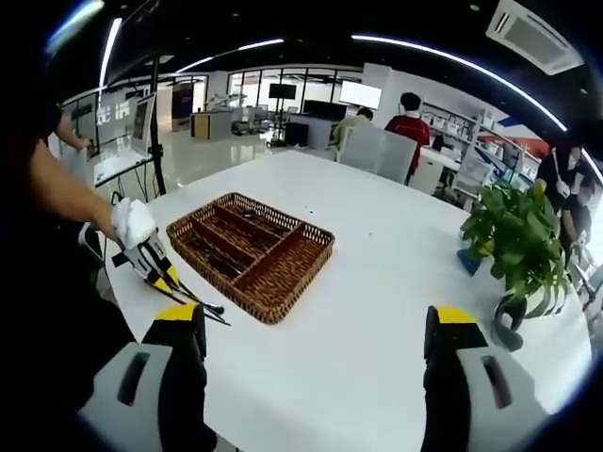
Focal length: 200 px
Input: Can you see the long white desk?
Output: Yes
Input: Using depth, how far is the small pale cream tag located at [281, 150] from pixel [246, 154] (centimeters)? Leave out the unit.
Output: Not found
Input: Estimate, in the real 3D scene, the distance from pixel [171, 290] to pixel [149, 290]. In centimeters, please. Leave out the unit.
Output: 6.4
